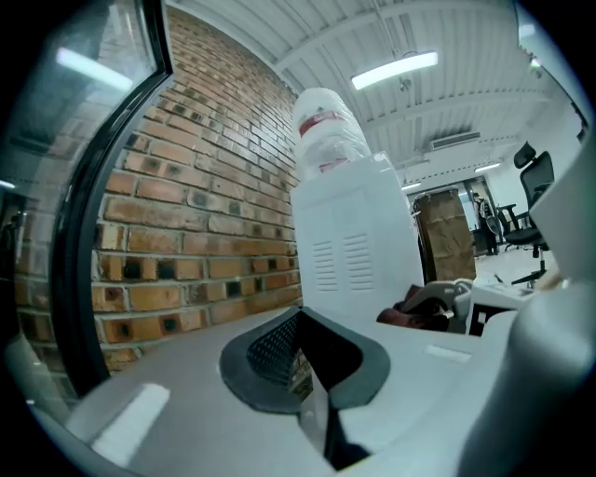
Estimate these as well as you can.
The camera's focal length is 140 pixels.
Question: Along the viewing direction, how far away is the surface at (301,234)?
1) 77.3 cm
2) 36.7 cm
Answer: 2) 36.7 cm

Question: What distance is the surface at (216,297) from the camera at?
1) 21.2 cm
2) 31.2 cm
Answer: 2) 31.2 cm

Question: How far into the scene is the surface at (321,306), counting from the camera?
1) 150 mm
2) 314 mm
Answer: 2) 314 mm

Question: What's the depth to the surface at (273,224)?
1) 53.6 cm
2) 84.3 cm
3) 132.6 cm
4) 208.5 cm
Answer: 1) 53.6 cm

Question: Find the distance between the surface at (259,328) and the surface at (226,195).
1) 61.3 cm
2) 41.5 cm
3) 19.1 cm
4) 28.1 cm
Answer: 2) 41.5 cm

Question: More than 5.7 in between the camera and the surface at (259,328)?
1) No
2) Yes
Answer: 1) No

